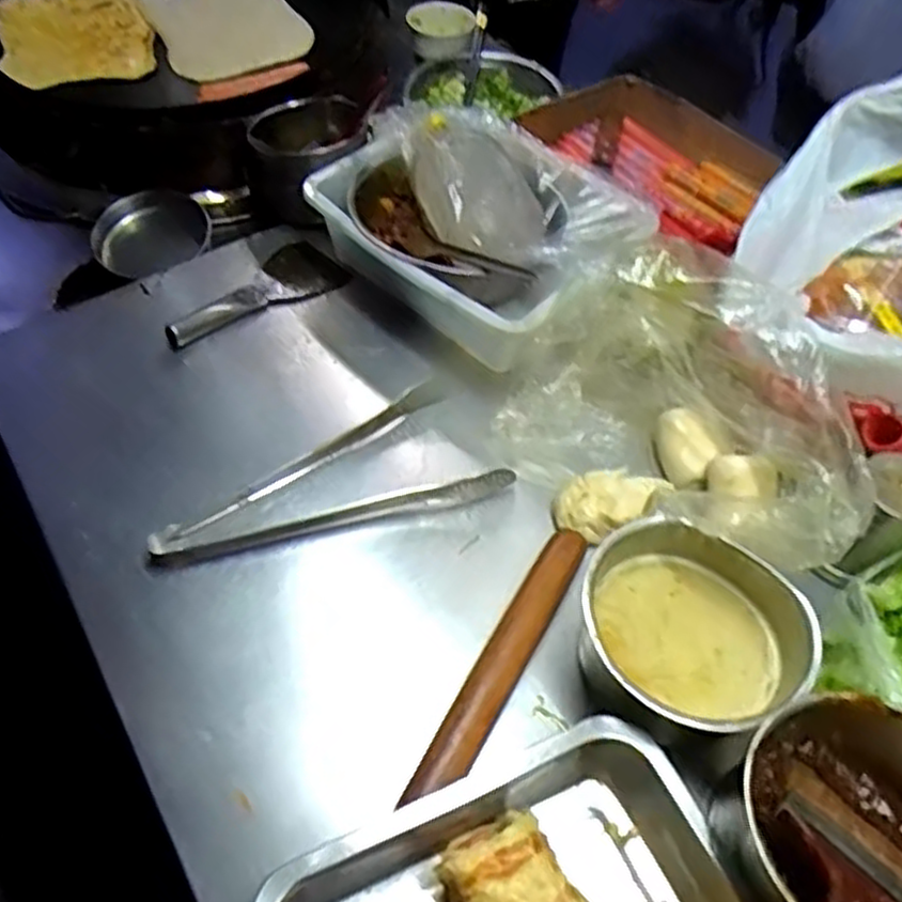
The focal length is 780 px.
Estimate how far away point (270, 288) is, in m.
0.827
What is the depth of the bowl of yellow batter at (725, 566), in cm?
56.6
